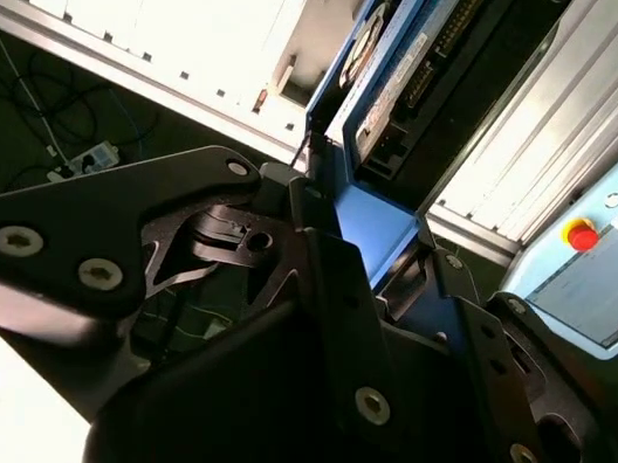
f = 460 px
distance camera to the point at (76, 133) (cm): 136.3
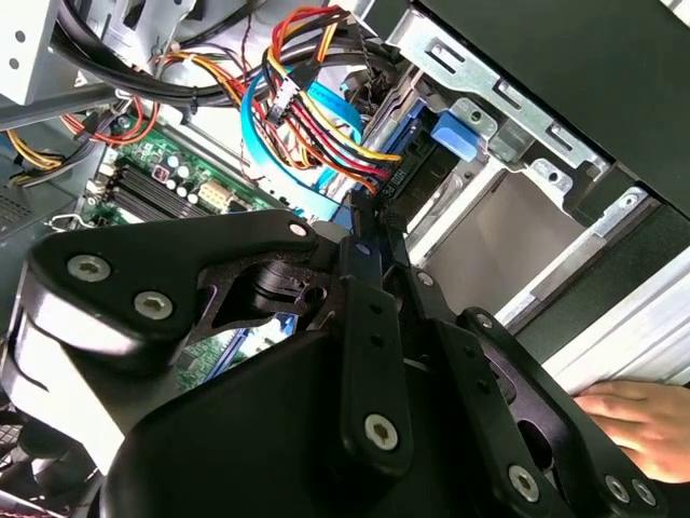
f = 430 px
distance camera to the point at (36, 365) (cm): 7.1
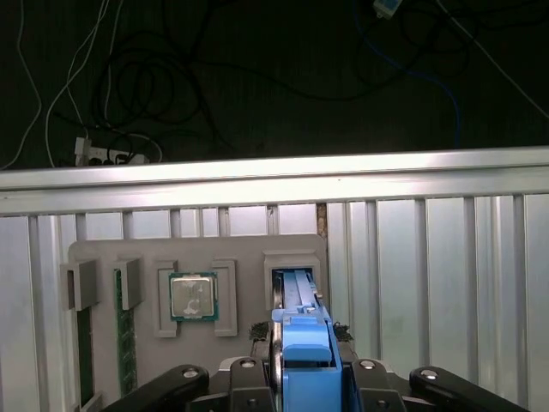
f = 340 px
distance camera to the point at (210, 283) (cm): 25.8
